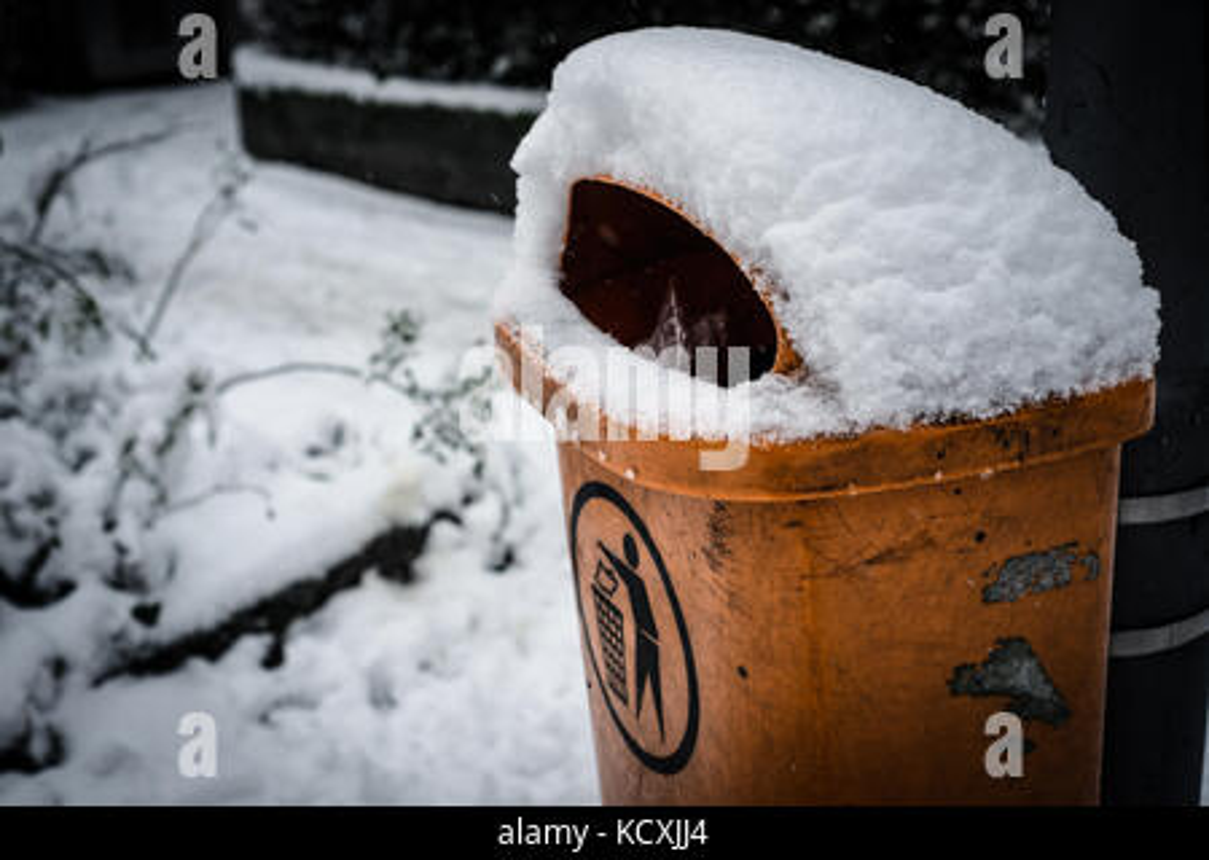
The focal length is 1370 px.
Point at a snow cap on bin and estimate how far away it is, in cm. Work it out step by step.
Position in the image: (826, 243)
Endpoints: (514, 162), (1153, 329)
Size in the image = sqrt((1153 - 514)^2 + (329 - 162)^2) = 660 px
Real size ≈ 42.5 cm
Distance = focal length * real size / size in the image = 1370 * 42.5 / 660 = 88.2 cm
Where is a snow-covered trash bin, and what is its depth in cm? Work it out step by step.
Position in the image: (826, 428)
Endpoints: (702, 30), (938, 799)
Size in the image = sqrt((938 - 702)^2 + (799 - 30)^2) = 804 px
Real size ≈ 53.4 cm
Distance = focal length * real size / size in the image = 1370 * 53.4 / 804 = 91.0 cm
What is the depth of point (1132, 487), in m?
1.044
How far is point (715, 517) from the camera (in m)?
0.917
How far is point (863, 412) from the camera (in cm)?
83.5
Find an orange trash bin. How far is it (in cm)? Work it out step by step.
Position in the image: (826, 571)
Endpoints: (498, 345), (1100, 753)
Size in the image = sqrt((1100 - 498)^2 + (753 - 345)^2) = 727 px
Real size ≈ 49.4 cm
Distance = focal length * real size / size in the image = 1370 * 49.4 / 727 = 93.1 cm
